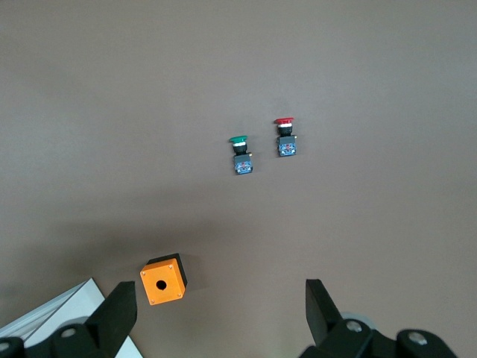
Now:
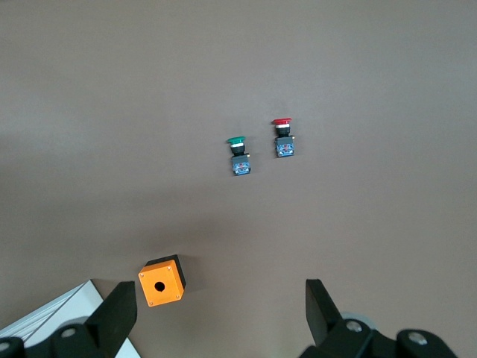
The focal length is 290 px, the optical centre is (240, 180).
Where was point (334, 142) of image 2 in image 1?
[336, 141]
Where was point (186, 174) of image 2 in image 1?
[188, 172]
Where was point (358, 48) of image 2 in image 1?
[360, 47]
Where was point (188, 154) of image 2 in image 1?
[190, 152]
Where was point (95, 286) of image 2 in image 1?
[96, 284]
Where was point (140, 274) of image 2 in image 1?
[142, 273]
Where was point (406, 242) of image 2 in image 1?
[407, 242]
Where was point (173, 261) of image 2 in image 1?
[174, 259]
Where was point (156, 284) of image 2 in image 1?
[158, 282]
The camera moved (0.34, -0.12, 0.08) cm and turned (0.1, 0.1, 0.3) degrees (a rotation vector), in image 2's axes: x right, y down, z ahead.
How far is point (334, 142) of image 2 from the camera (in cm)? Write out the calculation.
Same point in image 1: (336, 141)
Lens distortion: small
Without the rotation = (336, 141) rotated by (-0.1, -0.1, -0.3) degrees = (335, 141)
Shift in x = 335 - 334 = 1 px, too small to triangulate
Depth by eye ~ 62.2 cm
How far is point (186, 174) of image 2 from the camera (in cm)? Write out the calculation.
Same point in image 1: (188, 172)
Lens distortion: small
Without the rotation = (188, 172) rotated by (-0.1, -0.1, -0.3) degrees = (187, 173)
Shift in x = 187 - 186 = 1 px, too small to triangulate
Depth by eye ~ 63.2 cm
